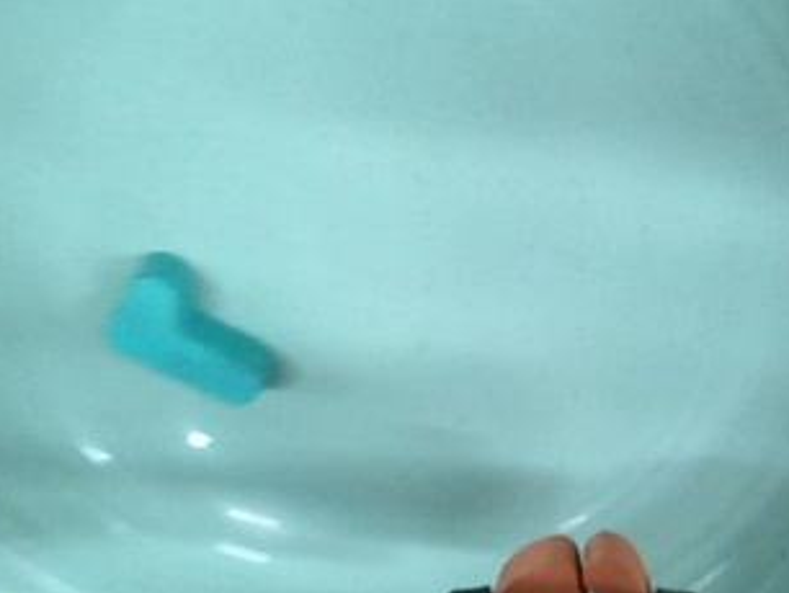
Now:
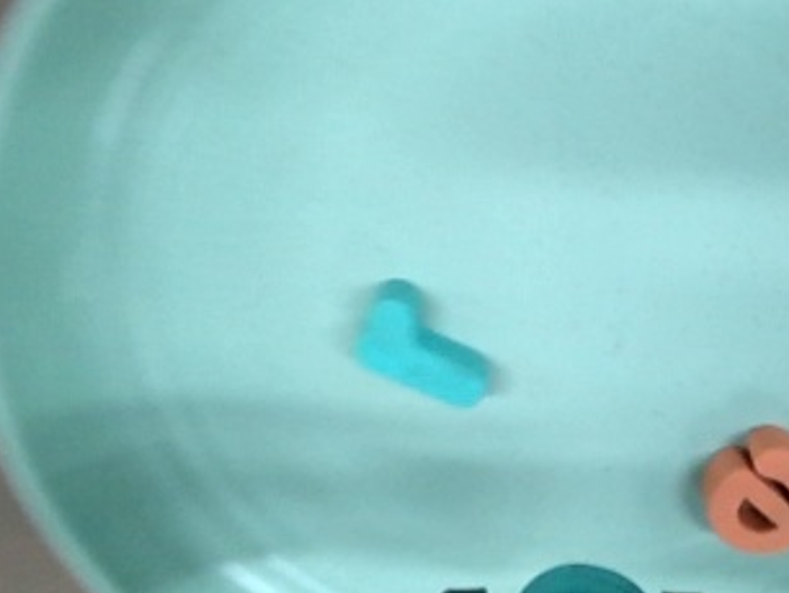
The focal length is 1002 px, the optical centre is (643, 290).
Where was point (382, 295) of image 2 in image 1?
[142, 271]
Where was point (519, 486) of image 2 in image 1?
[304, 488]
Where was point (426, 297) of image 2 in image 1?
[197, 275]
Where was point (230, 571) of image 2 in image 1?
out of view
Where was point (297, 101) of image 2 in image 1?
[41, 33]
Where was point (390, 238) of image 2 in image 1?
[157, 204]
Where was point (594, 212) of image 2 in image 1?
[403, 194]
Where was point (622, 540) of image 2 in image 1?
[420, 550]
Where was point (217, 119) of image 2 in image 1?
out of view
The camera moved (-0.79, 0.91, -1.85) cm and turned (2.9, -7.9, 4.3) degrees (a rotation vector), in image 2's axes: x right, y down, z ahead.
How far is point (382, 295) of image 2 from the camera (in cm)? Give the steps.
In image 1: (142, 271)
Lens distortion: small
With the camera's turn undone = (142, 271) rotated by (-2.9, 7.9, -4.3) degrees = (306, 352)
Shift in x = 306 - 382 = -76 px
Pixels from centre = 306 - 643 = -337 px
Depth = (focal length × move right - pixels from centre × move ahead) / shift = (1002 × (-0.79) - (-337) × (-1.85)) / (-76) = (-791.58 - 623.45) / (-76) = -1415.03 / (-76) = 18.6 cm
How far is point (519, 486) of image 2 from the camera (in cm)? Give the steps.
In image 1: (304, 488)
Lens distortion: small
With the camera's turn undone = (304, 488) rotated by (-2.9, 7.9, -4.3) degrees = (466, 553)
Shift in y = 553 - 486 = 67 px
Pixels from centre = 553 - 290 = 263 px
Depth = (focal length × move down - pixels from centre × move ahead) / shift = (1002 × 0.91 - 263 × (-1.85)) / 67 = (911.82 - (-486.55)) / 67 = 1398.37 / 67 = 20.9 cm
